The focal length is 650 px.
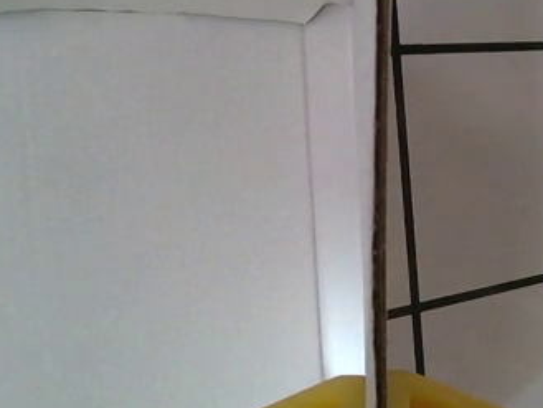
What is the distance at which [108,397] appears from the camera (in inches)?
8.50

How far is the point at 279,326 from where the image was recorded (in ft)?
0.77

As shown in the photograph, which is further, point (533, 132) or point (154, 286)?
point (533, 132)

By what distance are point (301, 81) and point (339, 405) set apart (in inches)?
6.44

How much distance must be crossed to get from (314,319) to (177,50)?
4.13 inches

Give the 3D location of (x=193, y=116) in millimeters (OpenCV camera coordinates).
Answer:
(-25, -29, 218)

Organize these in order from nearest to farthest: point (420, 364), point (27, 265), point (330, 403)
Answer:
point (330, 403) → point (27, 265) → point (420, 364)

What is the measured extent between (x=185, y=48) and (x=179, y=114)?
0.02 metres

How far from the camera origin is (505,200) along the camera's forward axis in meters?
0.26

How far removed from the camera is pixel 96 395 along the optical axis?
0.21m

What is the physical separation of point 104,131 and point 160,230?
3.6 cm

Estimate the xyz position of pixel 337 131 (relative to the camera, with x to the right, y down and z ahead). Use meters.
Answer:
(0.023, -0.026, 0.228)

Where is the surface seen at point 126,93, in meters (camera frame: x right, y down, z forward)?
(-0.045, -0.035, 0.210)

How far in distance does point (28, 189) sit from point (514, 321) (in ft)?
0.64

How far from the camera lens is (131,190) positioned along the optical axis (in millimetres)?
213

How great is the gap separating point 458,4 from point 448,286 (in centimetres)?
11.3

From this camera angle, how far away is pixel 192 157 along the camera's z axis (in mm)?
219

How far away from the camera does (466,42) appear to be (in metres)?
0.25

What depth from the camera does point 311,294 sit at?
0.24 m

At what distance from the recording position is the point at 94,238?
21.1cm

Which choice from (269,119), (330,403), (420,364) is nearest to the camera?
(330,403)

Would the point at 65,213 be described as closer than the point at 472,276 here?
Yes

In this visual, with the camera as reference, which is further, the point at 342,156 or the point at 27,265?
the point at 342,156
